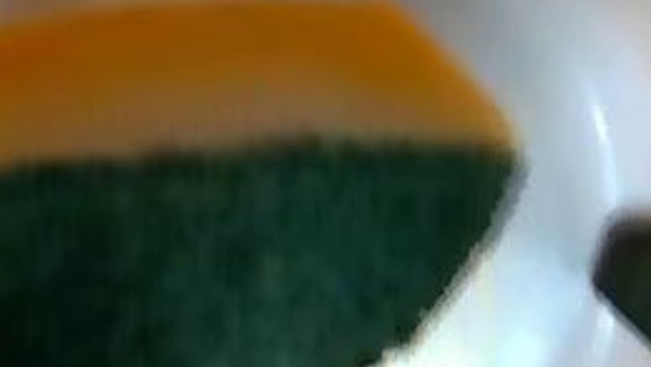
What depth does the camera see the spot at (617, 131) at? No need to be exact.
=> The spot at (617, 131) sits about 0.17 meters away.
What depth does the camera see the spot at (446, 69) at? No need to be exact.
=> The spot at (446, 69) sits about 0.14 meters away.
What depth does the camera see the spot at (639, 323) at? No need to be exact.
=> The spot at (639, 323) sits about 0.16 meters away.
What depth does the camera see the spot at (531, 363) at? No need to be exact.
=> The spot at (531, 363) sits about 0.18 meters away.
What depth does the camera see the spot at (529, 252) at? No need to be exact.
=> The spot at (529, 252) sits about 0.16 meters away.
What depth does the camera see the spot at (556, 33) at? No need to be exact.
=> The spot at (556, 33) sits about 0.15 meters away.
